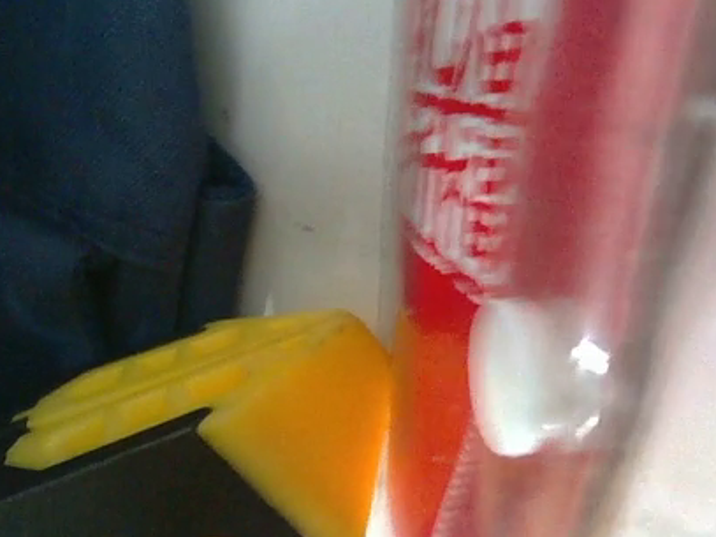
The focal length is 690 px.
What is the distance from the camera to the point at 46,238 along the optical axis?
0.516 feet

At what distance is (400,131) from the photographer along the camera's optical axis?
119 mm

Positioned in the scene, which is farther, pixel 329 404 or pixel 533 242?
pixel 329 404

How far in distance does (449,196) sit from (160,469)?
5.2 cm

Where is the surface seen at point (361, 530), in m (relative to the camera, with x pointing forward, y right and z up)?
(0.101, 0.001, -0.039)

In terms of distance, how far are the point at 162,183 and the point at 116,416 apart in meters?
0.052

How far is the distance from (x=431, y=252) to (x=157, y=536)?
0.178 ft

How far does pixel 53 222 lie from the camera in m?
0.157

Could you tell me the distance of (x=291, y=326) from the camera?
12.5 cm

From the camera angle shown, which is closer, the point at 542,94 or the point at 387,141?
the point at 542,94

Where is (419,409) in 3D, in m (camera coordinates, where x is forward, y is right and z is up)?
(0.091, 0.008, -0.019)

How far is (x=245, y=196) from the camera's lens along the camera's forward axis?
14.5cm

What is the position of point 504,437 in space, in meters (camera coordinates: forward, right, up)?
(0.080, 0.017, -0.020)

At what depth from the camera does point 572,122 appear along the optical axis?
77 millimetres

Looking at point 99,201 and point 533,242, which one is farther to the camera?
point 99,201

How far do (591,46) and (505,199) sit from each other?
1.8cm

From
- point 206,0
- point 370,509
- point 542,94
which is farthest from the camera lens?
point 206,0

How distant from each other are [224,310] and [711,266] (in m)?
0.103

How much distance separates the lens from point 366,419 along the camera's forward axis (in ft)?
0.354

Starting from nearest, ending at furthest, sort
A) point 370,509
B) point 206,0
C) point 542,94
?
point 542,94
point 370,509
point 206,0

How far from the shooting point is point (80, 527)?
9.2 cm

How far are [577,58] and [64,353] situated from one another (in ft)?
0.440

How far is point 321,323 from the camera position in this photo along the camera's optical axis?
0.396 feet
